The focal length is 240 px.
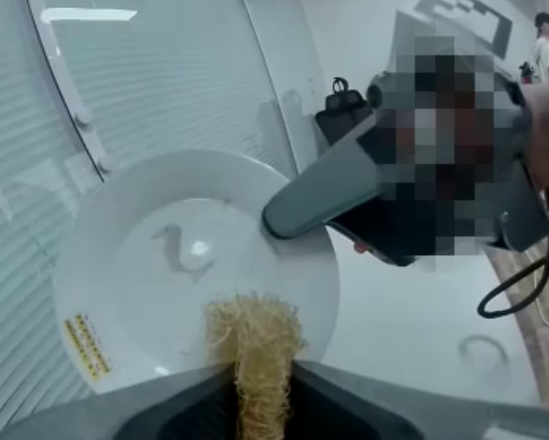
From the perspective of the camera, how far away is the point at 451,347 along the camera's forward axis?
0.796 ft

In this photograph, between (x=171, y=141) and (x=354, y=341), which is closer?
(x=354, y=341)

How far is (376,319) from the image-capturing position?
0.320 meters

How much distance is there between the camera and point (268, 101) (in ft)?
3.854

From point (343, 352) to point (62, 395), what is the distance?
466 mm

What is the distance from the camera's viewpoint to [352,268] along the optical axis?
1.418 ft

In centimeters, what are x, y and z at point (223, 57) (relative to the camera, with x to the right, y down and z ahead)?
(-18.9, -62.7, 82.0)

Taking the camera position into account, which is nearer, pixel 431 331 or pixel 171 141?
pixel 431 331

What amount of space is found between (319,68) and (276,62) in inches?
66.79

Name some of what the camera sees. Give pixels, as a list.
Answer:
- scrubber [256,371]

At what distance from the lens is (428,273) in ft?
1.188

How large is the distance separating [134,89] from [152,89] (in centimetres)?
5.5

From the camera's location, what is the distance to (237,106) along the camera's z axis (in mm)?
886

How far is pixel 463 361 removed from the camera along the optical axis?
222mm

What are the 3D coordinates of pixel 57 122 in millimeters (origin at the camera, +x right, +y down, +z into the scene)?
(-379, -185, 319)

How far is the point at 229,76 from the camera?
33.45 inches

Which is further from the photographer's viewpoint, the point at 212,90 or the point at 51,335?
the point at 212,90

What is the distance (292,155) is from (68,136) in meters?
1.194
